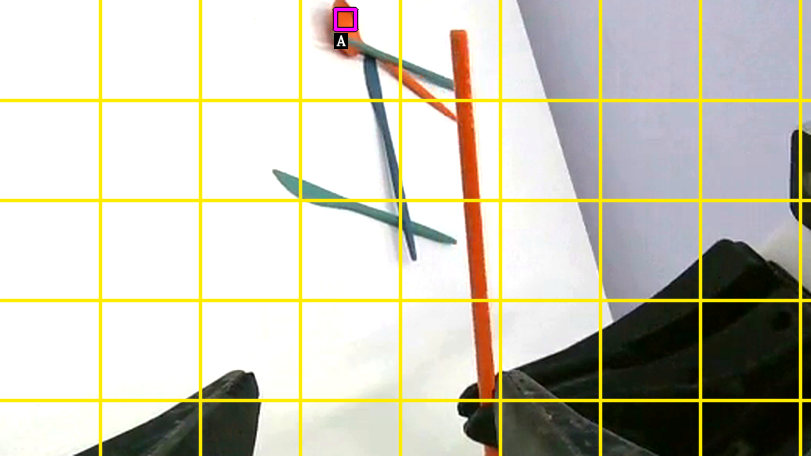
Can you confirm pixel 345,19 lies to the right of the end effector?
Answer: no
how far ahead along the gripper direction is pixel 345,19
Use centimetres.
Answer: Pixel 345,19 is 39.3 centimeters ahead.
